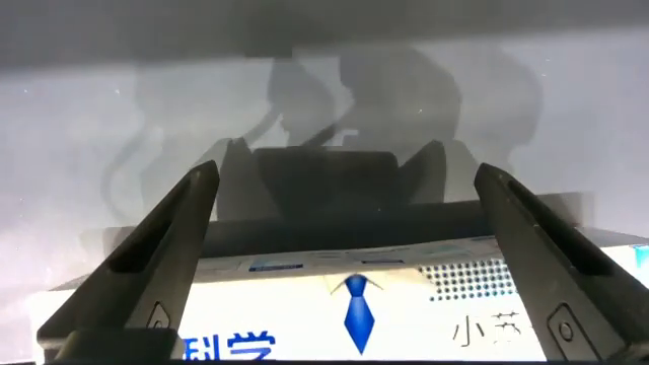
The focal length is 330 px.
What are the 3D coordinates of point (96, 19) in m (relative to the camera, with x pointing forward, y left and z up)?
(0.154, 0.107, 0.080)

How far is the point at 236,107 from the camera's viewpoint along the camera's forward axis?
0.504 ft

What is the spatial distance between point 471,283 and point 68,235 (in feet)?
0.577

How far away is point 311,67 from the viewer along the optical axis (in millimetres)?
153

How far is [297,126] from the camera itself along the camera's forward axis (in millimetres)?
153

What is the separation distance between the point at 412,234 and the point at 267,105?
0.298ft

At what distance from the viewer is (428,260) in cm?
11.9

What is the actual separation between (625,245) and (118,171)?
20.8 cm

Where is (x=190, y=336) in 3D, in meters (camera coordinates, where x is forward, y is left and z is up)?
(0.111, 0.045, -0.050)

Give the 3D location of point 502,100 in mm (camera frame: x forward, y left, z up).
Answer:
(152, -82, 41)

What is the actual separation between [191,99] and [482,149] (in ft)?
0.446

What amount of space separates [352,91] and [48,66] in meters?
0.143

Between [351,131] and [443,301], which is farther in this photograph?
[351,131]

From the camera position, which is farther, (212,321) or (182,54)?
(182,54)

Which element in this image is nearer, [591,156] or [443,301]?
[443,301]

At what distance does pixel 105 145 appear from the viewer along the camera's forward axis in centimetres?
15.4

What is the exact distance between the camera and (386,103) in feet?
0.501

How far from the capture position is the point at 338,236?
157mm

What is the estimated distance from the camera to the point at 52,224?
155 millimetres

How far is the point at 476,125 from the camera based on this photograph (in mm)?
151
